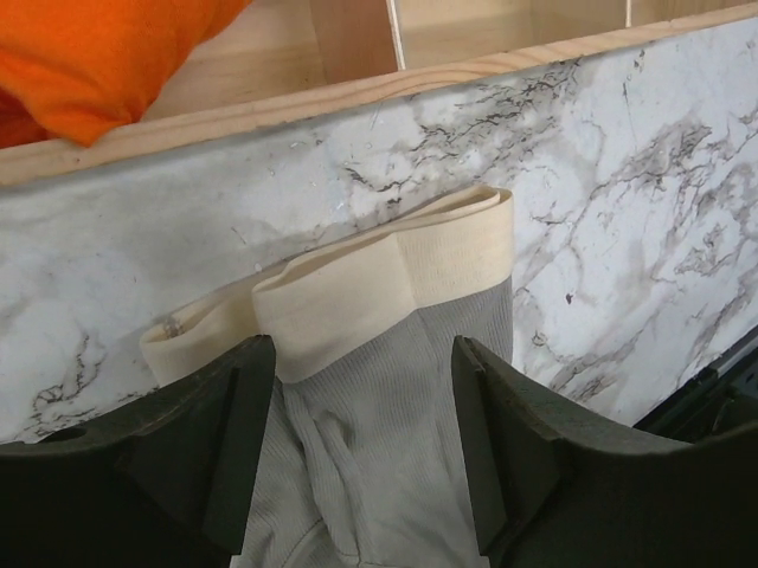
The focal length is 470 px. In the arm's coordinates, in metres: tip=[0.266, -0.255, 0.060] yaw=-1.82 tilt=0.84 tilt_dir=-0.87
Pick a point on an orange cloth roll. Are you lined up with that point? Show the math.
Orange cloth roll: pixel (85, 64)
Where the gripper would land if it went straight down: (329, 329)
Offset right in the picture ≈ -0.066 m
Offset up in the picture ≈ 0.074 m
Picture right, in the arm's axes = (cos(yaw), sin(yaw)) = (cos(-1.82), sin(-1.82)) = (-0.247, -0.969)
Picture up, in the arm's axes = (-sin(yaw), cos(yaw)) = (0.969, -0.247)
Move = offset right × picture right + offset up × picture up = -0.066 × (-0.247, -0.969) + 0.074 × (0.969, -0.247) = (0.088, 0.046) m
New position = tip + move = (0.266, -0.255) + (0.088, 0.046) = (0.354, -0.209) m
Length of the move = √(0.088² + 0.046²) = 0.099 m
Lined up (within 0.02 m)? 0.099 ≥ 0.02, so no
